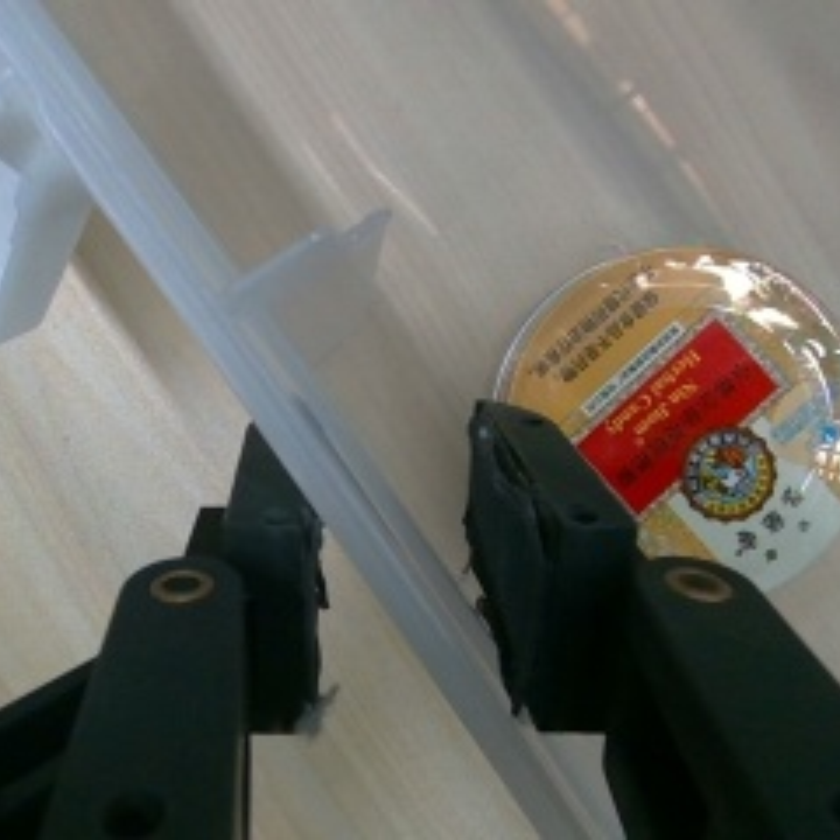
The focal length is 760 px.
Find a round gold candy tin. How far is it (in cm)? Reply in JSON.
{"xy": [680, 358], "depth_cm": 14.3}
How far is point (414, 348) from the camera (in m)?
0.17
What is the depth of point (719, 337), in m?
0.14
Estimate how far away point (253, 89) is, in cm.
17.1
